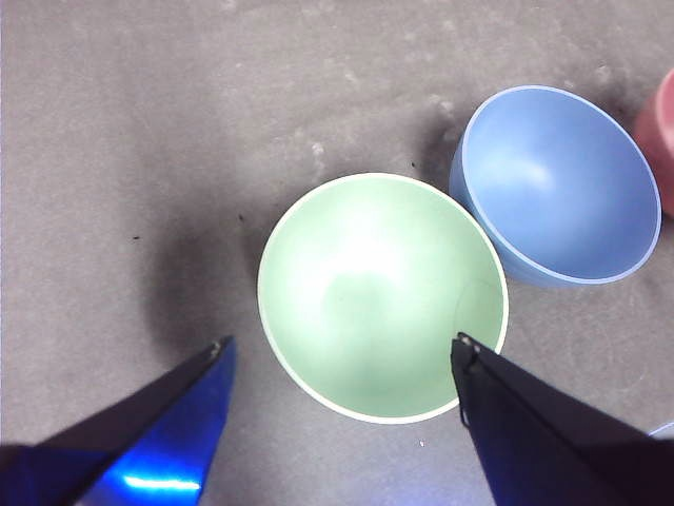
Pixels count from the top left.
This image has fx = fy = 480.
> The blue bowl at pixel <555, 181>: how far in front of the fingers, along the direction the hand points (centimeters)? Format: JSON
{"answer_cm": 28.3}
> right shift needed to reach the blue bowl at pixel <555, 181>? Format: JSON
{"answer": true}
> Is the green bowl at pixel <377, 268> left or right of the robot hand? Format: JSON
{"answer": "right"}
